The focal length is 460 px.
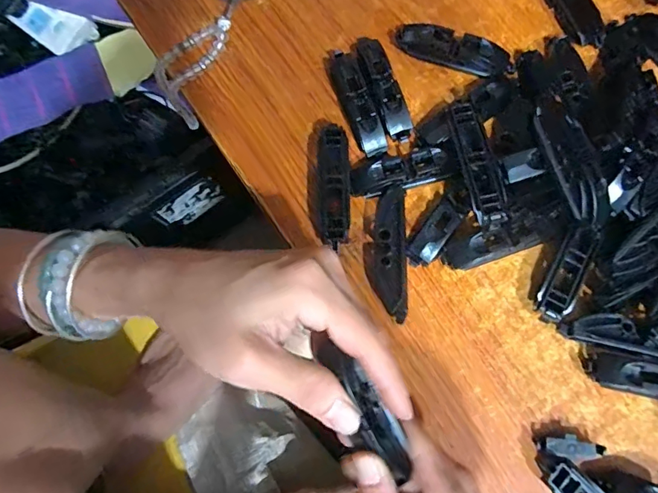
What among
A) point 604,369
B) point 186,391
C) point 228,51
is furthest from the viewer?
point 186,391

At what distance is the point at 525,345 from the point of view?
265mm

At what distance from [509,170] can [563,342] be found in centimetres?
10.6

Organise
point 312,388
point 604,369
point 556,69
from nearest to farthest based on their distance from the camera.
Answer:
point 312,388, point 604,369, point 556,69

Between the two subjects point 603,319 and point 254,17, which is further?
point 254,17

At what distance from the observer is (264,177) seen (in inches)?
12.04

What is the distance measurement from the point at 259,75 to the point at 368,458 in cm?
25.6

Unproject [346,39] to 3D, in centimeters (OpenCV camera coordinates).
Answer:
(1.3, -14.9, 32.5)

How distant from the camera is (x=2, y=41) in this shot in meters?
0.769

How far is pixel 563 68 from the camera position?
289mm

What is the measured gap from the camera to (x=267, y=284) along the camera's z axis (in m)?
0.193

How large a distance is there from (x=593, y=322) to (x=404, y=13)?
0.247 metres

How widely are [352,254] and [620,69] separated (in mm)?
215

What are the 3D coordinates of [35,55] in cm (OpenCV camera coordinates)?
(-45.9, -30.3, 76.3)

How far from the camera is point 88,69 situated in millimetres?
735

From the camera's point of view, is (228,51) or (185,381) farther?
(185,381)

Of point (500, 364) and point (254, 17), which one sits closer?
point (500, 364)

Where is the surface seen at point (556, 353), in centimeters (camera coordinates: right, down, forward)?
(13.4, 6.3, 26.3)

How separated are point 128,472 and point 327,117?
15.25 inches

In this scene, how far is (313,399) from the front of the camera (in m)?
0.198

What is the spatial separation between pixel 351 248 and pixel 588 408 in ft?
0.544

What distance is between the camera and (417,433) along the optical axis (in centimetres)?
21.2

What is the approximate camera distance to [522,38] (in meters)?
0.310
